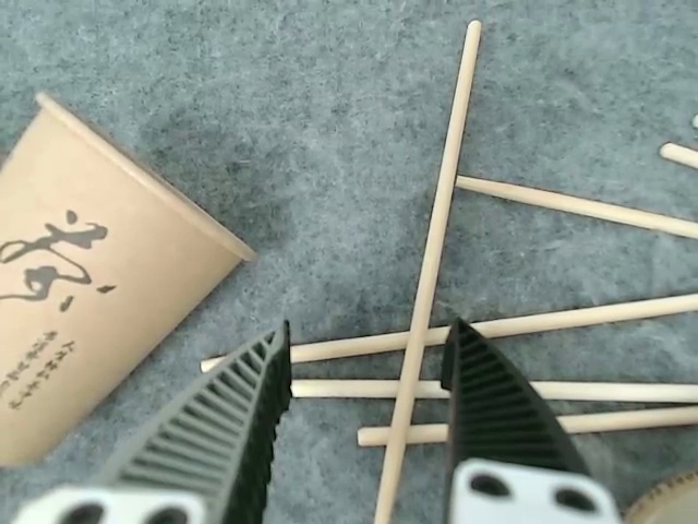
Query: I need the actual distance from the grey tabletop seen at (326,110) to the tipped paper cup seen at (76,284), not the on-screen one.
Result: 11.6 cm
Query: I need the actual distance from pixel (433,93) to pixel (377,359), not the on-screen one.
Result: 10.8 cm
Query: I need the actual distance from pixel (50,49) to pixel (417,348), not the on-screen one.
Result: 19.4 cm
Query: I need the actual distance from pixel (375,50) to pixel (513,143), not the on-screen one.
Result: 6.8 cm
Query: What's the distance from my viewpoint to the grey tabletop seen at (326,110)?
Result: 19.7 cm
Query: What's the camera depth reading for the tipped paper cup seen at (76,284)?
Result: 12.3 cm
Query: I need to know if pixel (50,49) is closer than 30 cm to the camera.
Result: Yes
